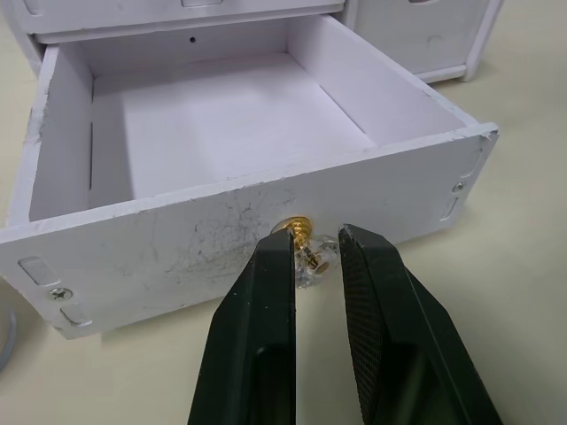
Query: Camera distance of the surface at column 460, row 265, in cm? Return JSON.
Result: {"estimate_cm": 14.2}
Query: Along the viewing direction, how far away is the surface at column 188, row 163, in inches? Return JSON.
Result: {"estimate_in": 6.5}
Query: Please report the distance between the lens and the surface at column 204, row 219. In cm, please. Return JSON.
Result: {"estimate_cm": 9.2}
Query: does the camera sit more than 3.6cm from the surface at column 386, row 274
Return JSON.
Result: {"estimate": true}
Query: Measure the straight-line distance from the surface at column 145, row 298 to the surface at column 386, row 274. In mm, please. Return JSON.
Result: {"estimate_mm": 72}
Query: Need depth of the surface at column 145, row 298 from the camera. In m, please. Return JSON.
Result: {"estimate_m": 0.104}
